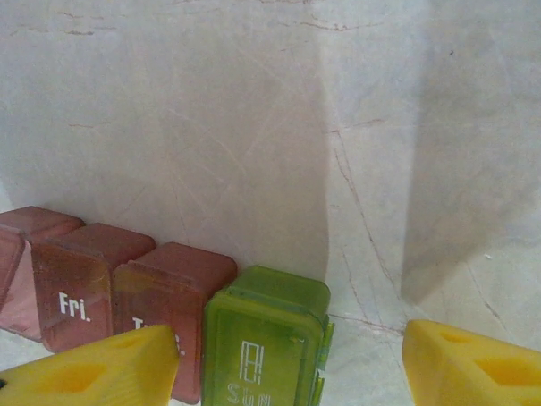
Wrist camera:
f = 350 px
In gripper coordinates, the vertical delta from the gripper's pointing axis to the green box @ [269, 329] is 0.5 inches up.
